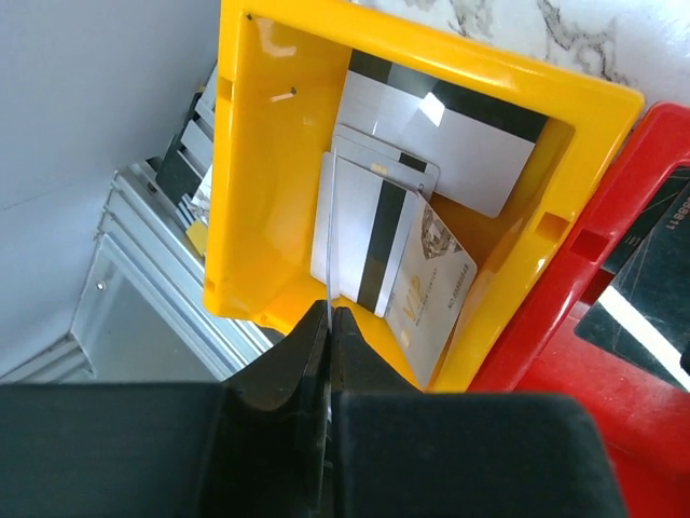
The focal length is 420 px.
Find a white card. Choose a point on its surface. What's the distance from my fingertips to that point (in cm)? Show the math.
Where the fingertips would meet: pixel (329, 317), depth ≈ 14.9 cm
White card: pixel (356, 146), depth ≈ 19.9 cm
Ahead = object depth − fingertip depth = 19.9 − 14.9 = 5.0 cm
Right of the fingertips ≈ 1.0 cm
Down from the fingertips ≈ -7.4 cm
Total distance = √(ahead² + right² + down²) = √(5.0² + 1.0² + (-7.4)²) = 9.0 cm
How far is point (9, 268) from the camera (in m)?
0.317
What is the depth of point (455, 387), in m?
0.149
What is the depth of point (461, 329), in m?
0.144
